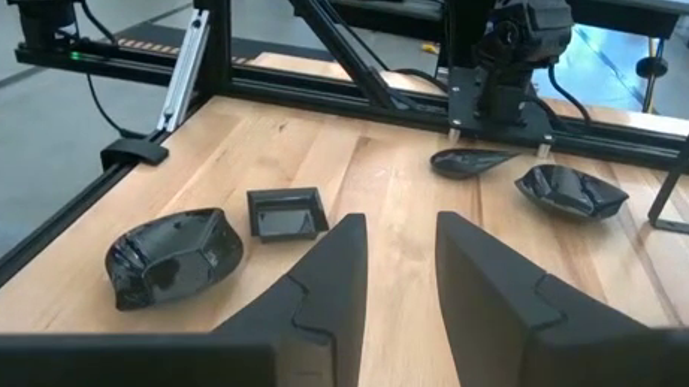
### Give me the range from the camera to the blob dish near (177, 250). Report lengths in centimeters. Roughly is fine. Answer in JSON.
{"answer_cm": 34}

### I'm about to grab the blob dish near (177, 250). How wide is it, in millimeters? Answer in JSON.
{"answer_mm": 88}

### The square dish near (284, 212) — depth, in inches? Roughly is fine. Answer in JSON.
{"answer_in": 16}

